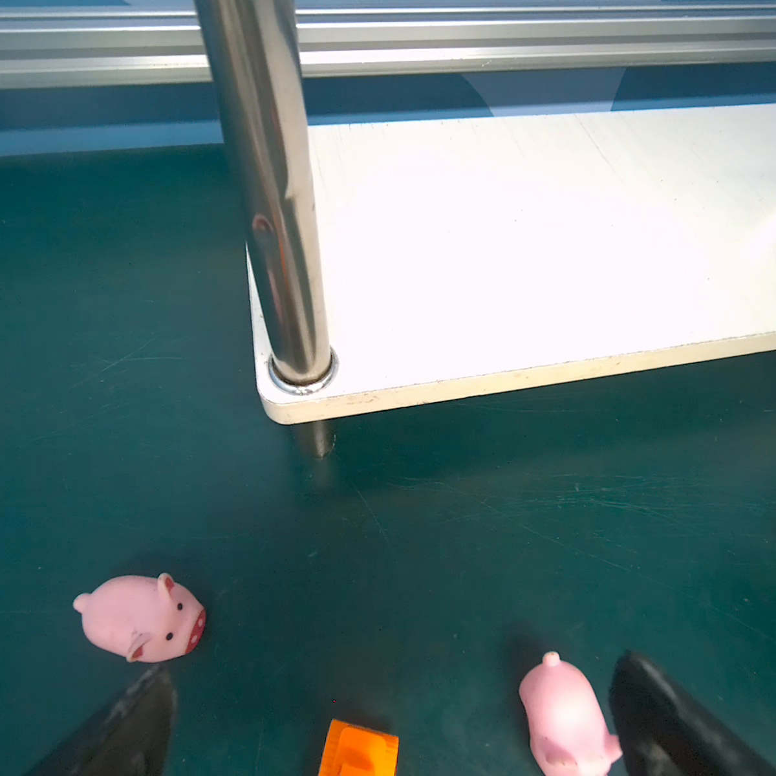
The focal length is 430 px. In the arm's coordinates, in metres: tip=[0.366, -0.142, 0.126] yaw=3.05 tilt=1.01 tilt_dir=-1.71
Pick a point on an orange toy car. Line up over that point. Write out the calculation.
Orange toy car: pixel (357, 748)
Where the gripper would land: (365, 700)
Offset right in the image ≈ -0.004 m
Offset up in the image ≈ -0.015 m
Image right, in the arm's axes = (cos(yaw), sin(yaw)) = (cos(3.05), sin(3.05)) = (-0.996, 0.091)
Image up, in the arm's axes = (-sin(yaw), cos(yaw)) = (-0.091, -0.996)
Move = offset right × image right + offset up × image up = -0.004 × (-0.996, 0.091) + (-0.015) × (-0.091, -0.996) = (0.005, 0.015) m
Target = tip + move = (0.366, -0.142) + (0.005, 0.015) = (0.371, -0.127) m
Length of the move = √(0.005² + 0.015²) = 0.016 m
Already lined up (within 0.02 m)? 0.016 < 0.02, so yes
